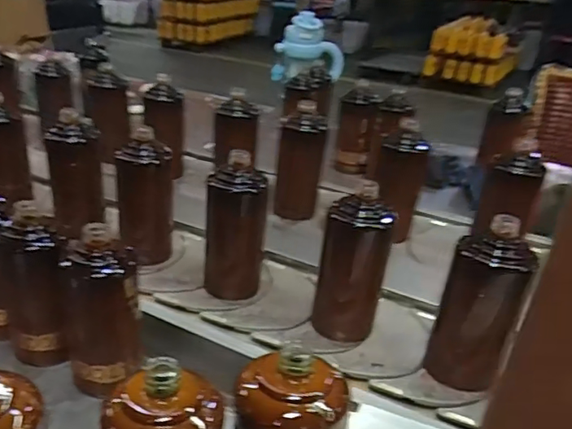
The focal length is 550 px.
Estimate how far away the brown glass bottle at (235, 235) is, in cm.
73.3
